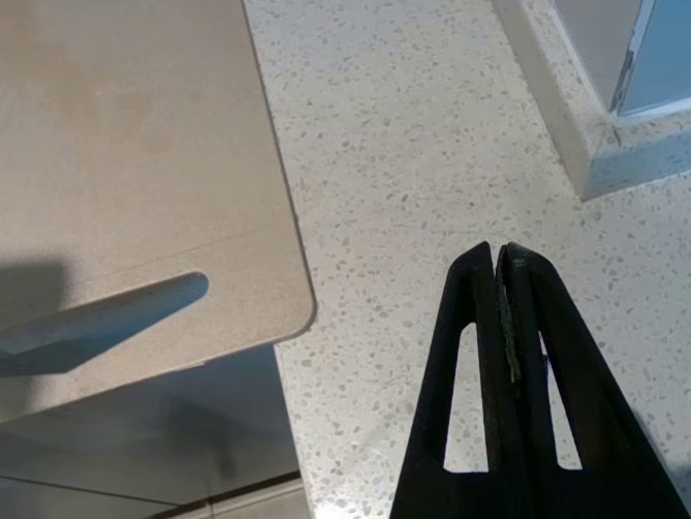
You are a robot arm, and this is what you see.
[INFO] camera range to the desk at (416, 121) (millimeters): 359
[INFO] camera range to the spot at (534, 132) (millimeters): 343
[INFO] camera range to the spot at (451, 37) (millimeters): 374
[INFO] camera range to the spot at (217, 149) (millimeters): 373
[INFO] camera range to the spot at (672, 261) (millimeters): 301
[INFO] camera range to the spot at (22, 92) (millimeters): 410
